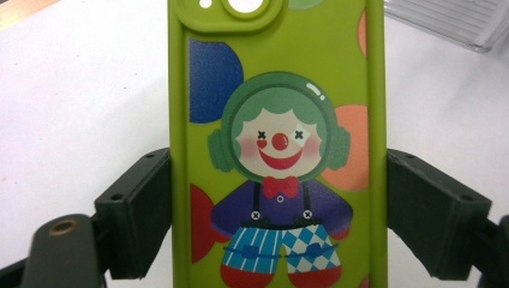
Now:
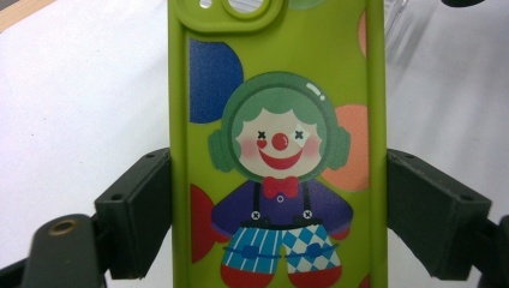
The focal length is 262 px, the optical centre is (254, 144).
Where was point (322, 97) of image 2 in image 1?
moved
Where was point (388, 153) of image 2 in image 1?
on the gripper
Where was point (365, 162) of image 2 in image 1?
moved
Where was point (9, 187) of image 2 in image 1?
[105, 137]
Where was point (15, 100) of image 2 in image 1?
[105, 53]
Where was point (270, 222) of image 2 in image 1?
moved
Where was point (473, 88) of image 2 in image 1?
out of view
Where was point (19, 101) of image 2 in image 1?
[110, 55]
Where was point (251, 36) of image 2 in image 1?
moved
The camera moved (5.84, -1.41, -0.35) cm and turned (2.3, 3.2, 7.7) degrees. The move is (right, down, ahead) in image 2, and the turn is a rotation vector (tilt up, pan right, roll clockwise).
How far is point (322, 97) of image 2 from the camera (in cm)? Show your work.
Same point in image 1: it moved, so can't triangulate
Depth: about 8.3 cm
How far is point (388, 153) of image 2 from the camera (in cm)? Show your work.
Same point in image 1: it moves with the camera, so can't triangulate
Depth: about 8.5 cm
